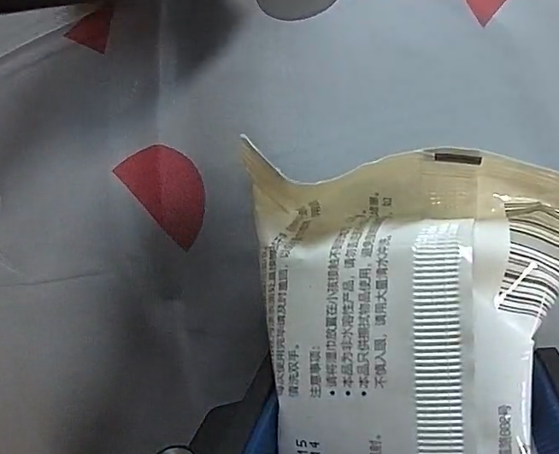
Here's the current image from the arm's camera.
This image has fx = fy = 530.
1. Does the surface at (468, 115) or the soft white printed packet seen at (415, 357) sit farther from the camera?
the surface at (468, 115)
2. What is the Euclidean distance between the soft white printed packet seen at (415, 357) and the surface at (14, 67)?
19.9 cm
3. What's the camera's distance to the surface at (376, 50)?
15.5 cm
